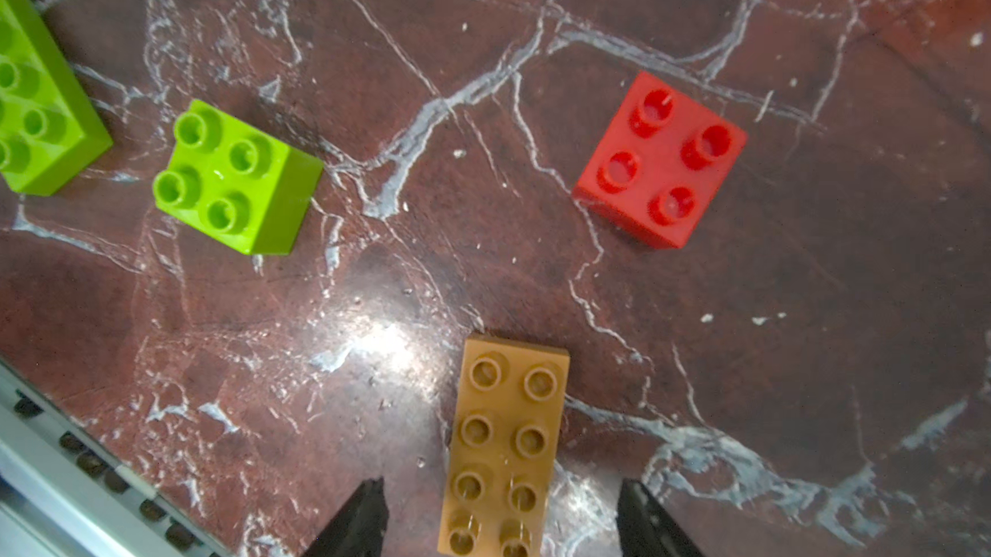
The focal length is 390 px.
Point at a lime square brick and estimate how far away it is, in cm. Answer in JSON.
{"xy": [232, 178], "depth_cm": 10.8}
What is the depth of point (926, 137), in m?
0.111
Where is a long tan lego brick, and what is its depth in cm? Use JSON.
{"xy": [509, 447], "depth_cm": 11.5}
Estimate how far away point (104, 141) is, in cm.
12.9
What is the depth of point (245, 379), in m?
0.132
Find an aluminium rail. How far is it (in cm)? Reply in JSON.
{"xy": [78, 478], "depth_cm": 14.3}
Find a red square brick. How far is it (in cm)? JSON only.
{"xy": [660, 158], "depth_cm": 9.9}
